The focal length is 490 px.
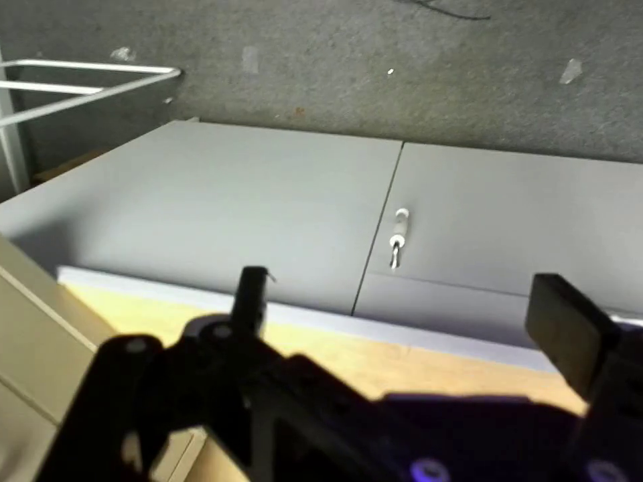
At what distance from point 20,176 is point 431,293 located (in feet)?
5.322

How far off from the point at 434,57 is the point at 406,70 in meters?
0.076

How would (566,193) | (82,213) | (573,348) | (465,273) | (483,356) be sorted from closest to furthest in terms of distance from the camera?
(573,348) < (483,356) < (465,273) < (82,213) < (566,193)

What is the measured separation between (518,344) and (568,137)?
977 millimetres

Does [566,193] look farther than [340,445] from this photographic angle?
Yes

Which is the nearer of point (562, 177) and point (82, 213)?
point (82, 213)

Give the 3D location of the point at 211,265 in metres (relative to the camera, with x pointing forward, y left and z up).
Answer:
(0.622, 0.141, -0.031)

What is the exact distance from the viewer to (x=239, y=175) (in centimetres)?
95.2

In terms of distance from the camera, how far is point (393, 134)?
4.531ft

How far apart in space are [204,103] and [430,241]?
98.6 centimetres

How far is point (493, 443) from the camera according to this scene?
0.089 meters

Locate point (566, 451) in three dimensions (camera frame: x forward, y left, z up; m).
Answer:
(0.077, -0.038, -0.032)

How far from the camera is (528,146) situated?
1334 millimetres

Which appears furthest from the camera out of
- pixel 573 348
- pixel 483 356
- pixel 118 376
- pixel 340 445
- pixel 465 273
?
pixel 465 273

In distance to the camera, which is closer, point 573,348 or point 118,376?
point 118,376

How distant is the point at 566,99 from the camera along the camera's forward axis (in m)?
1.274

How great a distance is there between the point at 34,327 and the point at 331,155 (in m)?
0.740

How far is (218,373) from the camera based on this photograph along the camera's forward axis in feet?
0.344

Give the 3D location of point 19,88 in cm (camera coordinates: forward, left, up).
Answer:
(145.5, 92.3, 46.7)

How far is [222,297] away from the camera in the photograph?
0.542 metres

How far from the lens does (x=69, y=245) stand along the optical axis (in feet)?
2.139

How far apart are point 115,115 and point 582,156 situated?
1.377 m

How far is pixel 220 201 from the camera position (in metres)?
0.825
